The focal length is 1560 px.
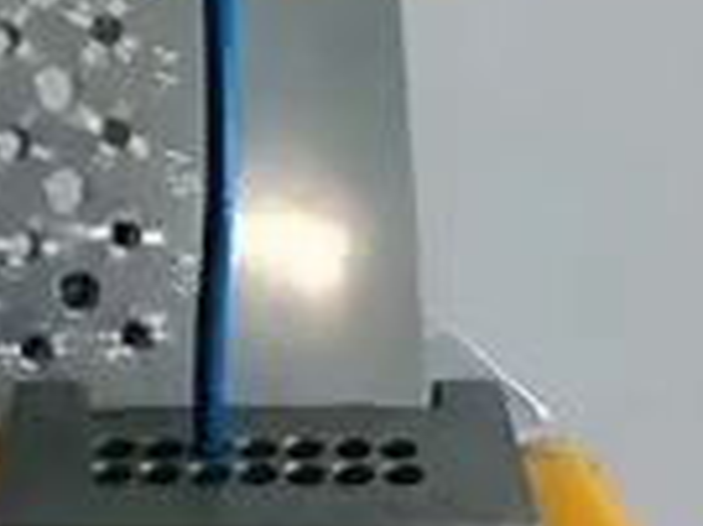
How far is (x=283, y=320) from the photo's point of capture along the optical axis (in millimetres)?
315

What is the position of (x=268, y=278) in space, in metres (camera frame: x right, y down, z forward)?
(-0.017, 0.003, 0.314)

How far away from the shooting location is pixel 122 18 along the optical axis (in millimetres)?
301

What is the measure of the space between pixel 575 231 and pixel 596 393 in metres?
0.04

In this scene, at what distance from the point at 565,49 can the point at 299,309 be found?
90 mm

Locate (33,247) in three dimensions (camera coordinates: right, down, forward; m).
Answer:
(-0.061, -0.003, 0.298)

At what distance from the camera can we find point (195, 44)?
306 millimetres

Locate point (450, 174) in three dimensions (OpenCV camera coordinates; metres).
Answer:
(0.022, -0.020, 0.359)

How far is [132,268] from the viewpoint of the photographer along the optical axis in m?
0.30

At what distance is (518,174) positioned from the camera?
360mm

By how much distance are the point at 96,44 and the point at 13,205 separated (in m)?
0.04

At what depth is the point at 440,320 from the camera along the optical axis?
0.36 metres

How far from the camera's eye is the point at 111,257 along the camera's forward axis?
30.3 centimetres

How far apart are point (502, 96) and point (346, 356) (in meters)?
0.07

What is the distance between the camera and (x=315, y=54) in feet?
1.03

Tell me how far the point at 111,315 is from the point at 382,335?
57 millimetres

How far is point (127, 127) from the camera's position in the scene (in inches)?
11.91
